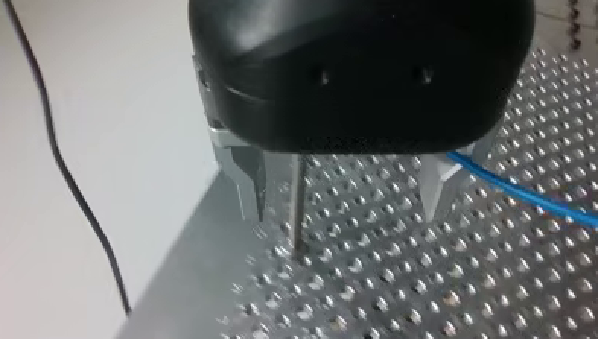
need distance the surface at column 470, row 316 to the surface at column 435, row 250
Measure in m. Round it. 0.05 m
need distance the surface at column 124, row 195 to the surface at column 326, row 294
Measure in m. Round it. 0.16 m
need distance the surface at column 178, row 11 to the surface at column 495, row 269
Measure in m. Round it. 0.39 m
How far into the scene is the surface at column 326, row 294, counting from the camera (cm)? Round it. 28 cm
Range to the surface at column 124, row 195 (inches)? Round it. 13 in
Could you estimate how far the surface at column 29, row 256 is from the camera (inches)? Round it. 11 in
